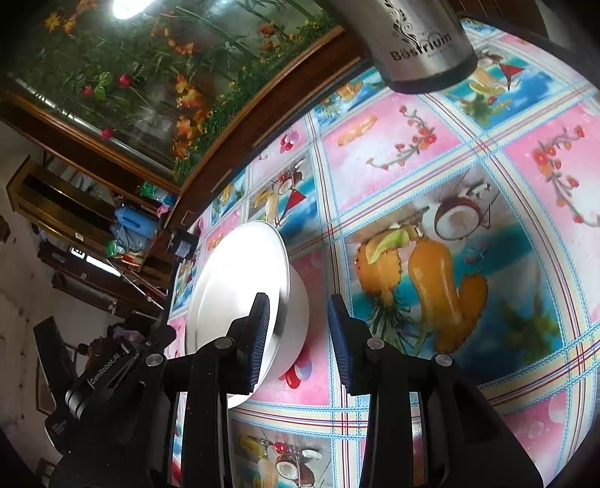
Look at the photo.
Which of the spot at (448, 137) or the spot at (155, 289) is the shorter distance from the camera? Tell me briefly.
=> The spot at (448, 137) is closer.
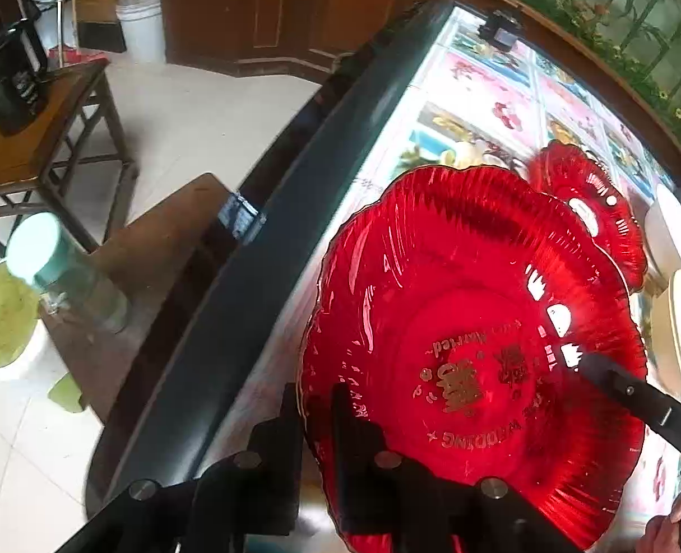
Which of the spot at (171, 304) or the spot at (317, 170) is the shorter distance from the camera? Tell me briefly.
=> The spot at (171, 304) is closer.
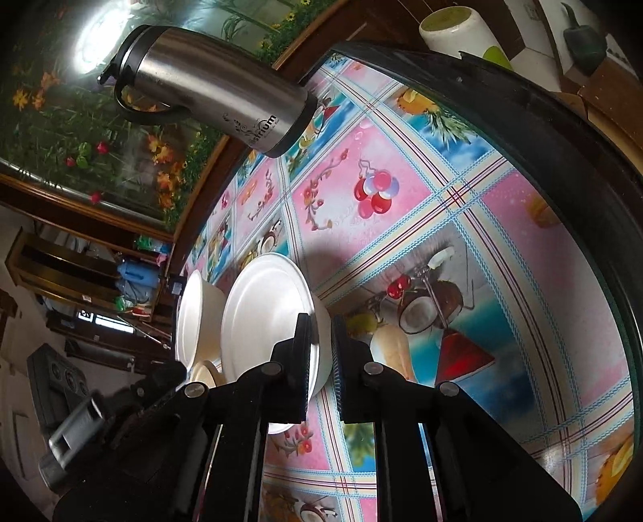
Which of the spot at (296, 460) or the spot at (442, 279) is the shorter distance from the camera? Tell me briefly.
=> The spot at (442, 279) is closer.
